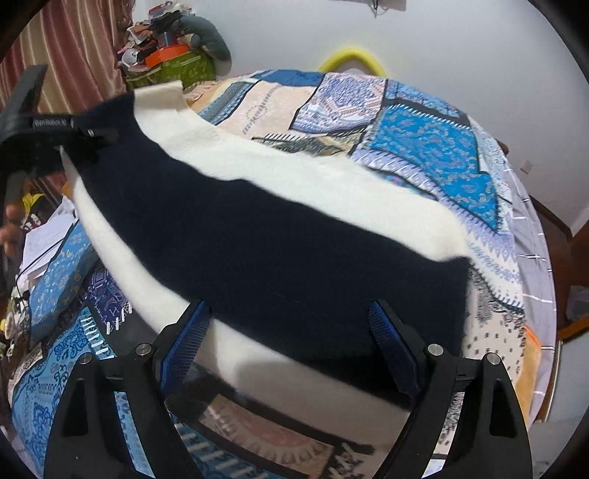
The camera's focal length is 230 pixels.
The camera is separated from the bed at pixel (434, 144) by 34.3 cm.
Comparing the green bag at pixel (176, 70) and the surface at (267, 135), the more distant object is the green bag at pixel (176, 70).
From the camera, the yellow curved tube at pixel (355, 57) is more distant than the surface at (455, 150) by 56.6 cm.
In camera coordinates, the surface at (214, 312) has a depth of 11.4 cm.
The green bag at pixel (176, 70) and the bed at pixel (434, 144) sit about 147.1 cm from each other.
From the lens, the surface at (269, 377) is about 10.2 cm away.
